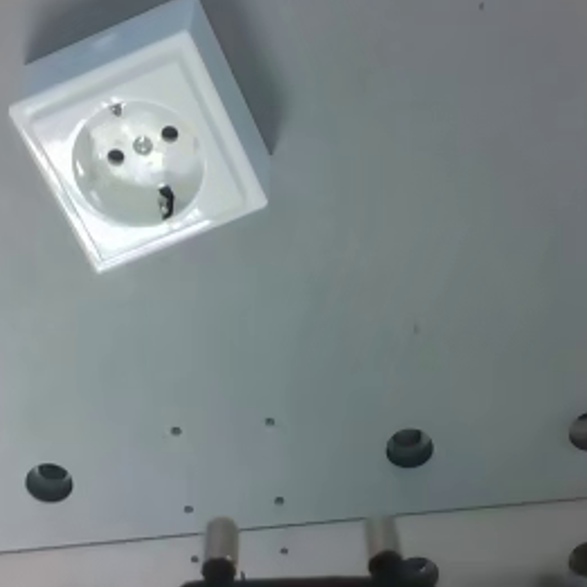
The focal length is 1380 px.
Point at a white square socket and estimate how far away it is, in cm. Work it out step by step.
Pixel: (131, 120)
Endpoints: (96, 36), (186, 240)
Size in the image = sqrt((186 - 96)**2 + (240 - 36)**2) = 223 px
Actual size ~ 7.1 cm
Depth = focal length * actual size / size in the image = 1380 * 7.1 / 223 = 43.9 cm
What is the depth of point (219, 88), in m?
0.416
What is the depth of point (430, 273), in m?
0.490
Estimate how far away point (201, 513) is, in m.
0.538
